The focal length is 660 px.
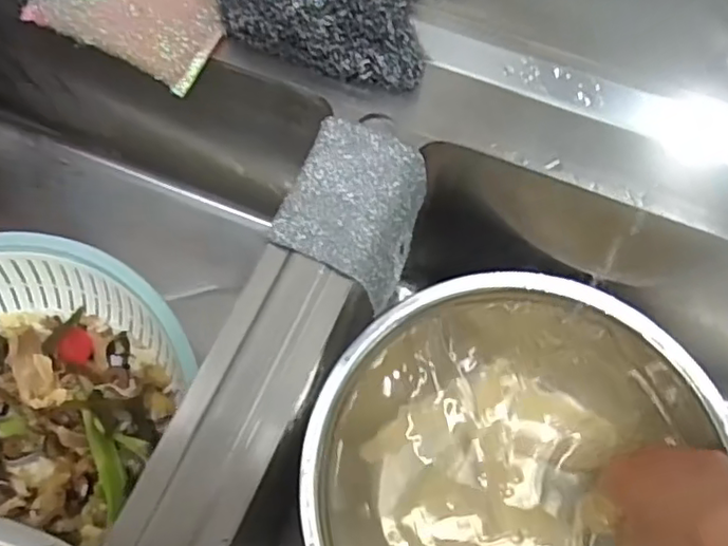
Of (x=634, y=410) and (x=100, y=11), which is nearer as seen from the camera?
(x=100, y=11)

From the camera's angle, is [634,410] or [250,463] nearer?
[250,463]

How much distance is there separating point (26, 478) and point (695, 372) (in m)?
0.470

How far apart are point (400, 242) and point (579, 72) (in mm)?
146

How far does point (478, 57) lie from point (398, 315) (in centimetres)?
17.1

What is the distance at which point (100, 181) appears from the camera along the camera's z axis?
0.599 m

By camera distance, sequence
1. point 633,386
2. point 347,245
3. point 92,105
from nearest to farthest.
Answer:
point 347,245 → point 633,386 → point 92,105

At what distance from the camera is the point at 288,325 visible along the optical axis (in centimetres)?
32.7

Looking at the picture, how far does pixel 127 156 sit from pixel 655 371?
1.520ft

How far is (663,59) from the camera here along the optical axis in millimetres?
366

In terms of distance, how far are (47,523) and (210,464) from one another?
23.4cm

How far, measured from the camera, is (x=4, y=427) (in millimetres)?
484

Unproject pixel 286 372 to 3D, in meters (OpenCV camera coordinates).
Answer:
(-0.038, 0.049, 0.320)

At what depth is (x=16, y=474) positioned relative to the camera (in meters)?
0.472

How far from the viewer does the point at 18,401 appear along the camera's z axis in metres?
0.490

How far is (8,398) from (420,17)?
0.399 metres

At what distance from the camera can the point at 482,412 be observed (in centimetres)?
45.6

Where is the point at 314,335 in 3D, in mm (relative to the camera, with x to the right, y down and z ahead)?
(-25, 31, 329)

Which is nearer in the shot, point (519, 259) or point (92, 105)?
point (519, 259)

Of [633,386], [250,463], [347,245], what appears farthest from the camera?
[633,386]

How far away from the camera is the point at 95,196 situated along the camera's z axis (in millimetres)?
600

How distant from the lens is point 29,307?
501 millimetres

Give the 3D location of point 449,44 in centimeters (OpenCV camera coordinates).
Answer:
(5.2, -13.9, 39.9)
